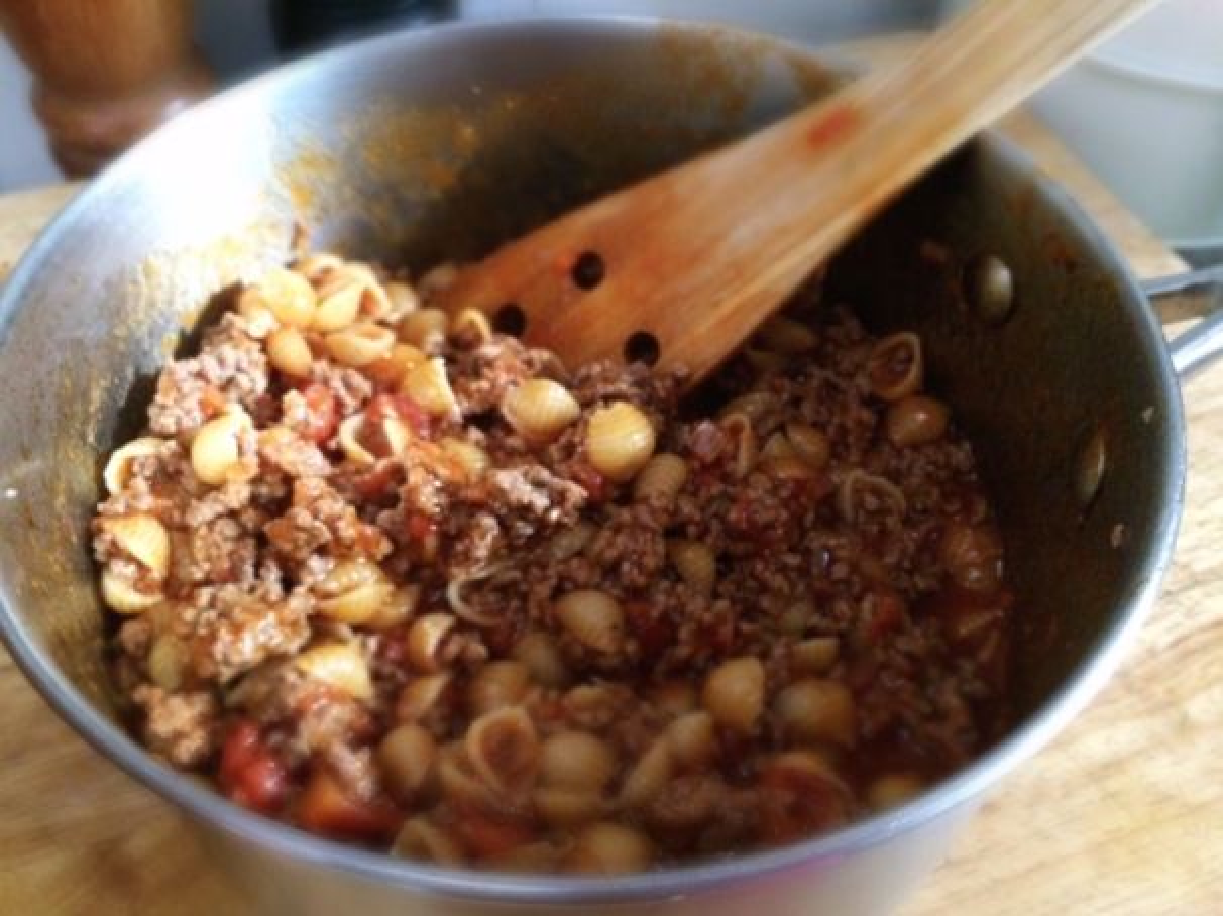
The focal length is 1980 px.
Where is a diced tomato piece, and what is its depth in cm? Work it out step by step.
Pixel: (344, 812)
Edges: (301, 797), (398, 828)
Apparent size = sqrt((398 - 301)^2 + (828 - 797)^2) = 102 px
Physical size ≈ 1.7 cm
Distance from the camera = focal length * physical size / apparent size = 1980 * 1.7 / 102 = 33.0 cm
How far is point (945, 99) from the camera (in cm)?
36.1
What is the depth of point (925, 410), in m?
0.394
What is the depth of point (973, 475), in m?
0.394
